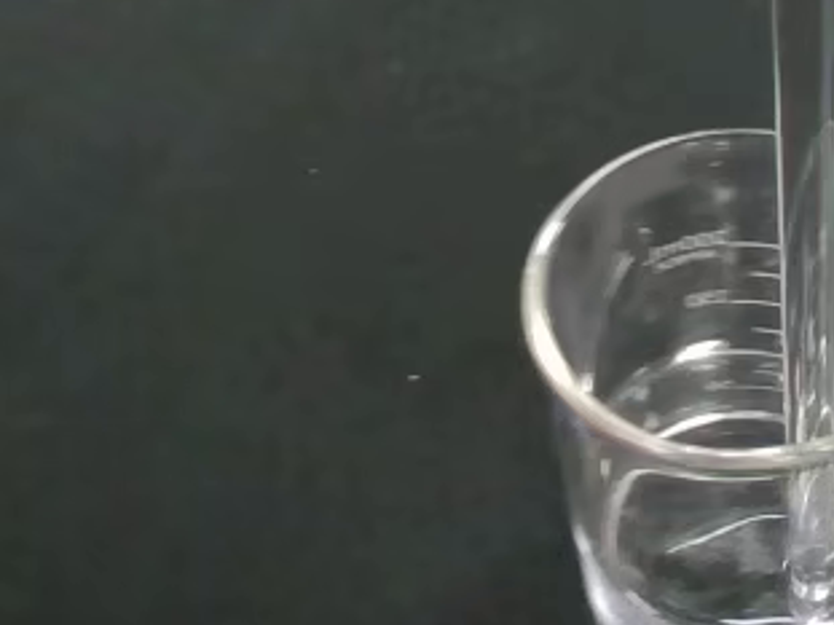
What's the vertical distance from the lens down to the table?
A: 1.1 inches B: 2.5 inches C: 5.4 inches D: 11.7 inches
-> D
